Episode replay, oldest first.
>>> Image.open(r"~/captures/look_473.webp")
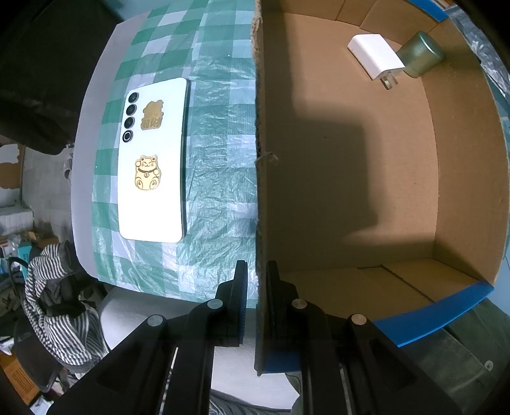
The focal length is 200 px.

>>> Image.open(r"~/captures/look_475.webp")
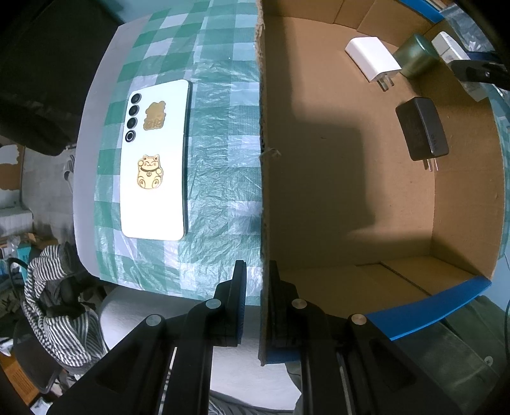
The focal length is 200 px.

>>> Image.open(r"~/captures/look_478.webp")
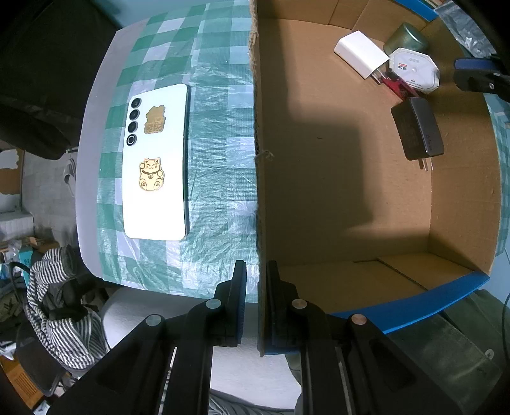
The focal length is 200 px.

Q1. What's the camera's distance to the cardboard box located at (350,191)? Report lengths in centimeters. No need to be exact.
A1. approx. 17 centimetres

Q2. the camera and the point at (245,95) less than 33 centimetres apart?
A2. yes

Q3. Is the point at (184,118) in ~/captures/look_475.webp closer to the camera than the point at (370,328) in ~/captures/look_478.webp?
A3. no

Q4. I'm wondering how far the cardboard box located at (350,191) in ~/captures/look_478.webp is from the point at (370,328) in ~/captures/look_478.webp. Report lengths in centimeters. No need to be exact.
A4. approx. 14 centimetres

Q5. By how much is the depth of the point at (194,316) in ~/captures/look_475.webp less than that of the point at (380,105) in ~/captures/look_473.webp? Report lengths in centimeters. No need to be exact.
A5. 8 centimetres

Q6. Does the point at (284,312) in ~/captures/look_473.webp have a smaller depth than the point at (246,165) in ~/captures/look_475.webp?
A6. yes

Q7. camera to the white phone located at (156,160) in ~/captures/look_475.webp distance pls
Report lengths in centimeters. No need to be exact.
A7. approx. 16 centimetres

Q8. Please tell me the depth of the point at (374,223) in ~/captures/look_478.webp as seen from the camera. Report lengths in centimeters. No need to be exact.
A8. approx. 17 centimetres

